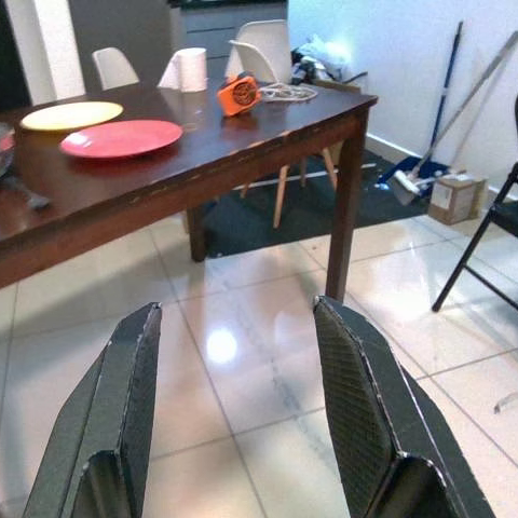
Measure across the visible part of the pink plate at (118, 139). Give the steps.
True size ~ 21.5 cm
Opposite edges: (60, 145), (182, 133)
Apparent size = sqrt((182 - 60)**2 + (145 - 133)**2) = 123 px
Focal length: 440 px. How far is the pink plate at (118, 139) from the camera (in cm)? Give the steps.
Distance = focal length * true size / apparent size = 440 * 21.5 / 123 = 76.9 cm
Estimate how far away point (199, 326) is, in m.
1.37
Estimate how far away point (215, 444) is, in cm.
103.3
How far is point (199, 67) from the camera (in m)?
1.11
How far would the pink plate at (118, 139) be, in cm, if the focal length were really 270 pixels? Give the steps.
Distance = focal length * true size / apparent size = 270 * 21.5 / 123 = 47.2 cm
